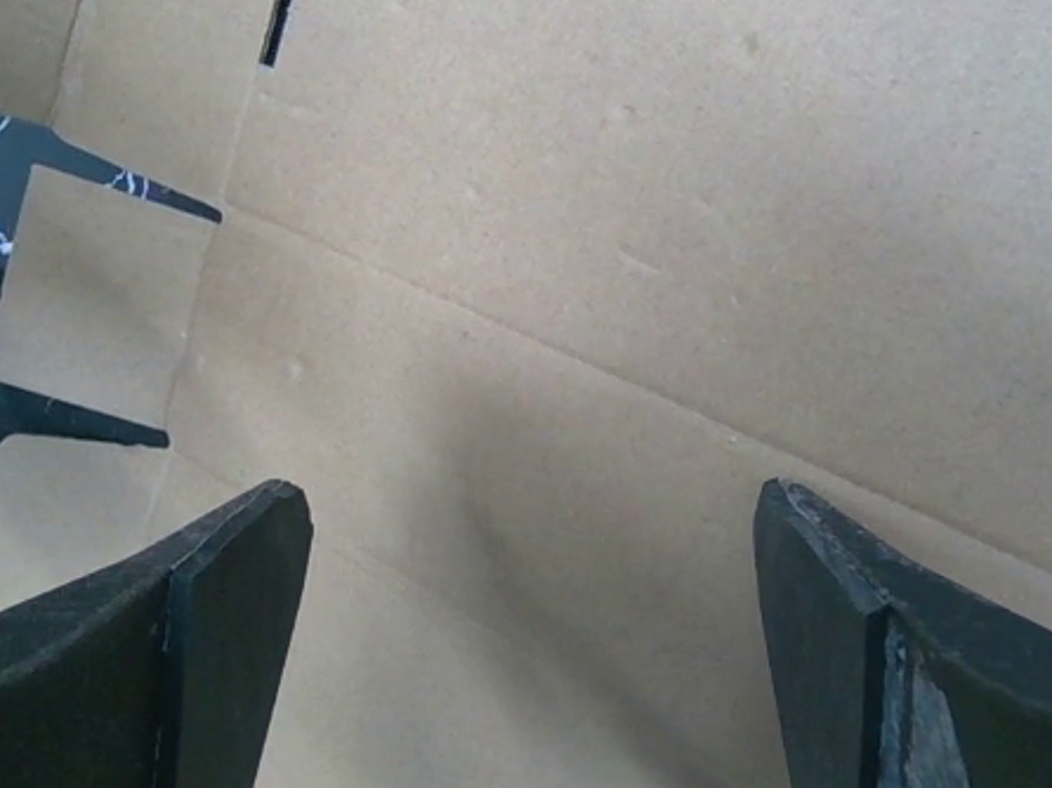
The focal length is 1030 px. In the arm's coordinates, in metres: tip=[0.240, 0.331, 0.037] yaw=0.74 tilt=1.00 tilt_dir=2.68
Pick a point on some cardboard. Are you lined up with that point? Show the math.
Cardboard: pixel (786, 147)
Where the gripper would land if lowered straight down: (593, 494)
Gap right in the image ≈ 0.034 m
Gap up in the image ≈ 0.053 m
Image right, in the arm's axes = (cos(yaw), sin(yaw)) = (cos(0.74), sin(0.74)) = (0.738, 0.674)
Image up, in the arm's axes = (-sin(yaw), cos(yaw)) = (-0.674, 0.738)
Move = gap right × image right + gap up × image up = 0.034 × (0.738, 0.674) + 0.053 × (-0.674, 0.738) = (-0.011, 0.062) m
Goal = tip + move = (0.240, 0.331) + (-0.011, 0.062) = (0.229, 0.393) m
Length of the move = √((-0.011)² + 0.062²) = 0.063 m
Lined up (within 0.02 m)? 0.063 ≥ 0.02, so no
